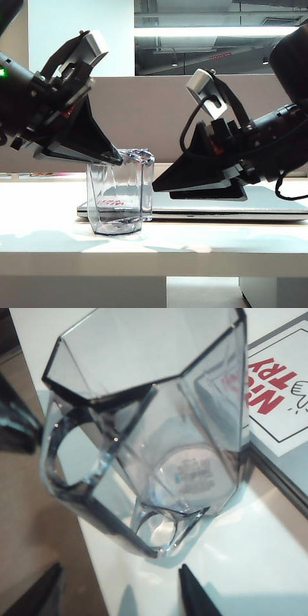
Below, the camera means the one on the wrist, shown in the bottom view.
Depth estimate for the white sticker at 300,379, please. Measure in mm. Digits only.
182

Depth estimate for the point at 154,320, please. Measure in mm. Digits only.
144

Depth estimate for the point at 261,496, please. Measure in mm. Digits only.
166

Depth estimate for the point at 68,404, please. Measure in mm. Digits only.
98

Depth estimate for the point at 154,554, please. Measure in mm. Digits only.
135

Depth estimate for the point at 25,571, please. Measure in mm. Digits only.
1118

